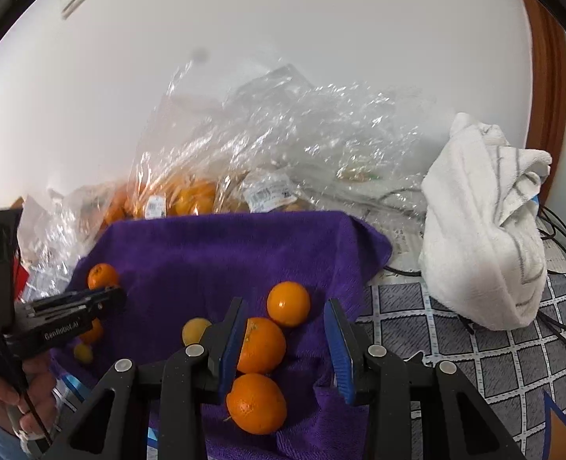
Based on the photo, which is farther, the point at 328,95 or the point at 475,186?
the point at 328,95

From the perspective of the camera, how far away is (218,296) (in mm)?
210

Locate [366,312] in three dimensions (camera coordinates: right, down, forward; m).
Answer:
(0.066, 0.064, 0.176)

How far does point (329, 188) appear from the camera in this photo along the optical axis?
0.273 m

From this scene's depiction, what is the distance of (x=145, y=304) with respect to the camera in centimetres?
21.7

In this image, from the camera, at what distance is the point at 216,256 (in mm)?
250

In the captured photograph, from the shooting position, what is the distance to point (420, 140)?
277 mm

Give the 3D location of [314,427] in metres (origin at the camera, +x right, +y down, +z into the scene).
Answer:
(0.017, 0.109, 0.101)

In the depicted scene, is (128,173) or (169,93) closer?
(169,93)

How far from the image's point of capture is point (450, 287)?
0.142m

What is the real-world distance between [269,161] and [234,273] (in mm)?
145

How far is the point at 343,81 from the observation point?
28.4cm

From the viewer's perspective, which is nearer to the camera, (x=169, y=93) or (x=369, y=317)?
(x=369, y=317)

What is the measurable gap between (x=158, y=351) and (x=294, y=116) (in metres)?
0.293

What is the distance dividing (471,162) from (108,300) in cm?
34.3

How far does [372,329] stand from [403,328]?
0.080 ft

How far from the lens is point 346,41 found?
0.245m
